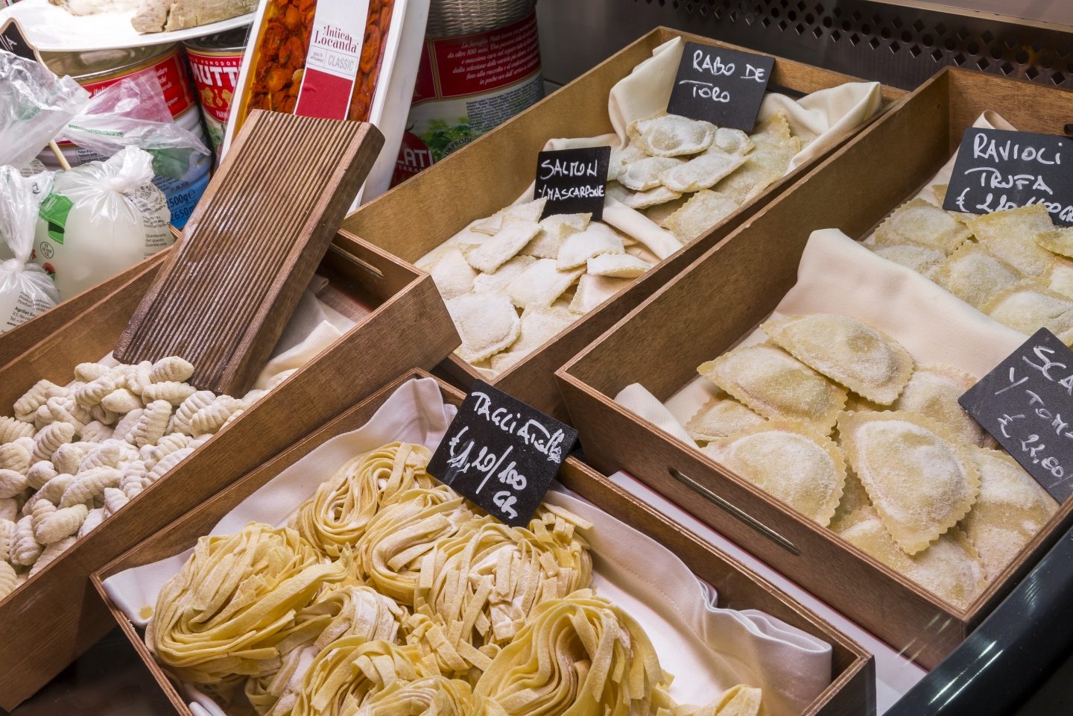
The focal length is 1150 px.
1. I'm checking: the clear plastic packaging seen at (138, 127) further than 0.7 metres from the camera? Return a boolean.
true
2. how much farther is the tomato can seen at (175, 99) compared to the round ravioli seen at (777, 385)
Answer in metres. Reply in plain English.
The tomato can seen at (175, 99) is 0.224 metres farther back.
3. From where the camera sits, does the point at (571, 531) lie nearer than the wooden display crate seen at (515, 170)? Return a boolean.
true
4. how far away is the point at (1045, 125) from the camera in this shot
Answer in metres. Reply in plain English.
It's roughly 0.789 metres from the lens.
